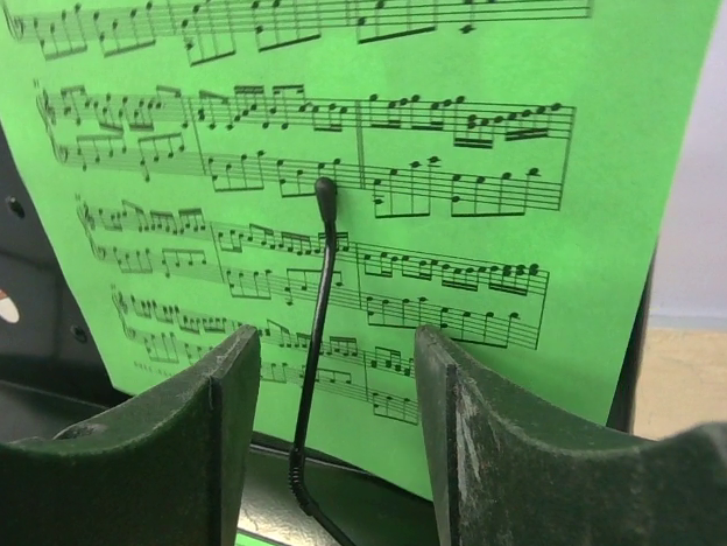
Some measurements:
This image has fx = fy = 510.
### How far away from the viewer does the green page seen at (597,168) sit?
4.5 inches

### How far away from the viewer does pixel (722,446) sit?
1.4 inches

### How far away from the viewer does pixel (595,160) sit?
4.5 inches

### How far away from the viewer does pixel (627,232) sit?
4.7 inches

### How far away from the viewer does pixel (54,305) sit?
9.5 inches

